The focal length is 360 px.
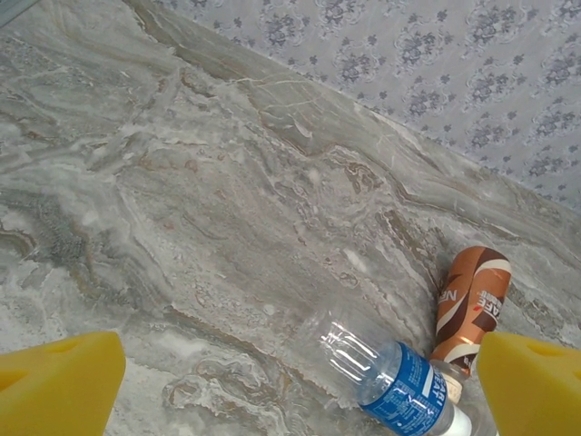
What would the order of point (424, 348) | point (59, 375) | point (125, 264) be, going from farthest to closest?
point (424, 348)
point (125, 264)
point (59, 375)

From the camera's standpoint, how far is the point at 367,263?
0.391 metres

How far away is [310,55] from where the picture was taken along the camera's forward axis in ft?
1.657

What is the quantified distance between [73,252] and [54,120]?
5.58 inches

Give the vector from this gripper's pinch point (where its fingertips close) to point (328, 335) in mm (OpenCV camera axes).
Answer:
(28, 68, 220)

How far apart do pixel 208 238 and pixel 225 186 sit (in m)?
0.063

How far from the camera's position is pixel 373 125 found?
0.511m

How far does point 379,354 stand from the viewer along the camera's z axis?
0.276 meters

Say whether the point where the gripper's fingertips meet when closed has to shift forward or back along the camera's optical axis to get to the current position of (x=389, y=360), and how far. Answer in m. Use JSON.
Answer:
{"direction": "forward", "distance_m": 0.185}

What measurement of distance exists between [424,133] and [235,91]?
0.978 ft

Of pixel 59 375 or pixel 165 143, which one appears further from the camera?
pixel 165 143

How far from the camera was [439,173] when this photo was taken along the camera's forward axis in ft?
1.686

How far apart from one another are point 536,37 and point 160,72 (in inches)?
17.78

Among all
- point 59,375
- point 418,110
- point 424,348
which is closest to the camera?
point 59,375

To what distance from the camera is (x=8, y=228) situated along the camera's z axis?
0.923 ft

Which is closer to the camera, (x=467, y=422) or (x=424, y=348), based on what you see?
(x=467, y=422)

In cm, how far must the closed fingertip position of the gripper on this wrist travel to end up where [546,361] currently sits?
5.5

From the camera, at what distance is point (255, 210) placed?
37.3 centimetres

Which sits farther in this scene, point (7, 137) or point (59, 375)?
point (7, 137)

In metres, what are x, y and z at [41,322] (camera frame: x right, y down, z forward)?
(-0.187, 0.077, 0.259)

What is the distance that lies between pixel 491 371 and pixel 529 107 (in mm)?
530

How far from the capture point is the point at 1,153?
1.009ft

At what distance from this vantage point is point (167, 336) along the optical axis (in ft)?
0.938

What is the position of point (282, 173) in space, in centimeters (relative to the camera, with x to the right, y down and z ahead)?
(-1.4, -5.1, 40.9)

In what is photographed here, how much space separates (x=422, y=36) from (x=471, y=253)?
28.0cm

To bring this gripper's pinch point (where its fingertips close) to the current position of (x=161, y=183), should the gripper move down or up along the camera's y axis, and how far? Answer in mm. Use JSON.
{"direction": "up", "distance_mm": 69}

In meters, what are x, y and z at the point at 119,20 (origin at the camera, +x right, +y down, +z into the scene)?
(-0.216, -0.244, 0.433)
